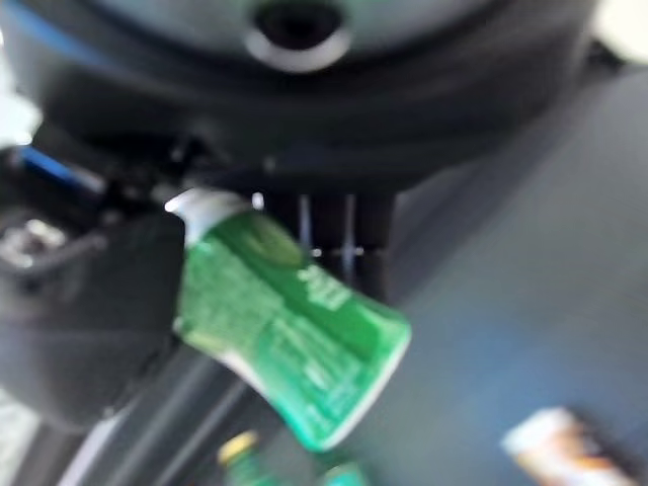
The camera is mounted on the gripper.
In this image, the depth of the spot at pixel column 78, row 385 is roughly 0.06 m.
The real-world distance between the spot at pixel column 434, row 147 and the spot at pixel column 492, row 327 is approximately 0.38 m.
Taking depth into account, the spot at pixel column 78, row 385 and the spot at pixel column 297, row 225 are 0.07 m apart.
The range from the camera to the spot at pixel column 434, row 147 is 0.06 m.
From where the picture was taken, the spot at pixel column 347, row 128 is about 0.05 m away.
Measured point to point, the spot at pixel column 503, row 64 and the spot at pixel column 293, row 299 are 0.06 m apart.
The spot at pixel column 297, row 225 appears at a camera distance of 0.11 m.
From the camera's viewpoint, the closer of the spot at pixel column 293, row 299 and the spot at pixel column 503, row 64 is the spot at pixel column 503, row 64.
